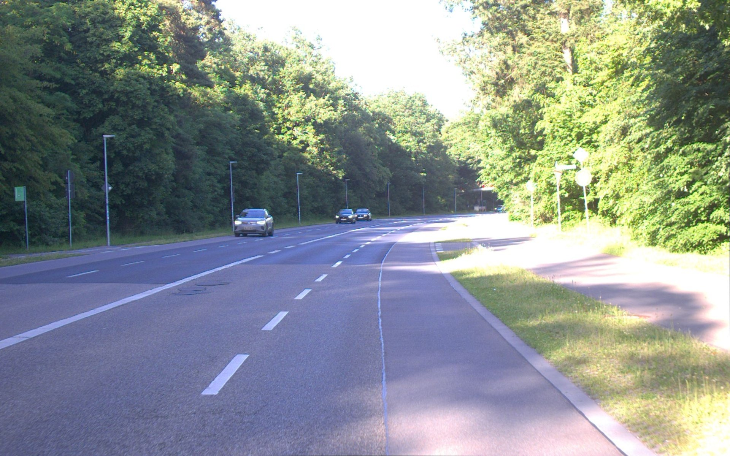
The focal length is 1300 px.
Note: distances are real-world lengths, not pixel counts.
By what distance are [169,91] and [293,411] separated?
207 ft

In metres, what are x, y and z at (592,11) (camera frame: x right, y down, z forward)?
(12.75, -11.69, 72.39)

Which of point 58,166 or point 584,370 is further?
point 58,166

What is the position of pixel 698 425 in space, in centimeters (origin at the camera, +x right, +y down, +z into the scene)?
(244, 146, 946)

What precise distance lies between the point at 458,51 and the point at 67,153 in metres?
22.9

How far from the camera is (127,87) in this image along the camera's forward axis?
68955mm

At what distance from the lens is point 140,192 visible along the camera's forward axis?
72307mm

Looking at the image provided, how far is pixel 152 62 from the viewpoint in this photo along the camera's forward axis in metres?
70.8

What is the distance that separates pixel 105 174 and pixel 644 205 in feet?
114

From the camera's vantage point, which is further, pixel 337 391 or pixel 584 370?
pixel 584 370

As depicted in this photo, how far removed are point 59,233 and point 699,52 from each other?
34280 mm

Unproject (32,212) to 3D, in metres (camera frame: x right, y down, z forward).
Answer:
(-14.94, -0.48, 58.90)

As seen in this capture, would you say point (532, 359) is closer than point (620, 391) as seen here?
No

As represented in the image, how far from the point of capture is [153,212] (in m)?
74.6

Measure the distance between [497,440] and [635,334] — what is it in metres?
7.22

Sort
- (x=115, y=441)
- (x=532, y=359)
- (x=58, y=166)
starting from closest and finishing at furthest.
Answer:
1. (x=115, y=441)
2. (x=532, y=359)
3. (x=58, y=166)

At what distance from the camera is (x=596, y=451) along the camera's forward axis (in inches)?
339

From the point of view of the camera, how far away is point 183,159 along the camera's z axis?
73483mm

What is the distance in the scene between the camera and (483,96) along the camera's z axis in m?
73.3

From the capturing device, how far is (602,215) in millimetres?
64258

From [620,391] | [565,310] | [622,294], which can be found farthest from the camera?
[622,294]

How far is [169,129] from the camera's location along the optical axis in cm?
7230

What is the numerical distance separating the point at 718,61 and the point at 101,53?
41.9m
